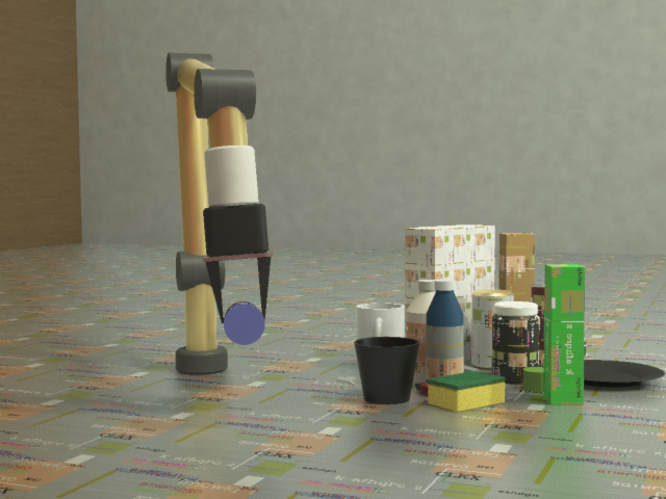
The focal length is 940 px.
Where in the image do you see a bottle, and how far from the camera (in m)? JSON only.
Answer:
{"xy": [244, 323], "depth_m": 1.122}

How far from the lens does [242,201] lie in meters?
1.172

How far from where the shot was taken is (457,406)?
1.211m

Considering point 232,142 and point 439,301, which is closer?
point 232,142

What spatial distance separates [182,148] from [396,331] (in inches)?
17.63

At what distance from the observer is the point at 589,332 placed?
1858mm

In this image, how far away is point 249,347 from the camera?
5.611ft

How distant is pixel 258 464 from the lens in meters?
0.994

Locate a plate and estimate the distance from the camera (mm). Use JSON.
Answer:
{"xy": [618, 373], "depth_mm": 1431}

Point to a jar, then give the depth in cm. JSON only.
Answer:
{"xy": [514, 340], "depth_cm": 137.0}

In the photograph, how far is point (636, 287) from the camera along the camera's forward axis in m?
2.646

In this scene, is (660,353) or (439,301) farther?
(660,353)

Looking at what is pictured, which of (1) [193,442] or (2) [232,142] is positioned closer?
(1) [193,442]

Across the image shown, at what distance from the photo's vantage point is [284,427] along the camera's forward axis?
3.749 ft

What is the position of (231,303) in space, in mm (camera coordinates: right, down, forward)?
(-255, 135, 2366)

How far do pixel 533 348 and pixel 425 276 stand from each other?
0.735 ft

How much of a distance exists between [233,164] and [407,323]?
39.8 cm

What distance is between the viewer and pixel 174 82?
1506mm

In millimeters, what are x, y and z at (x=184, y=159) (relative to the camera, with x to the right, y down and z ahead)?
(-236, -143, 1497)

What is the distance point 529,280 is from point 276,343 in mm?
480
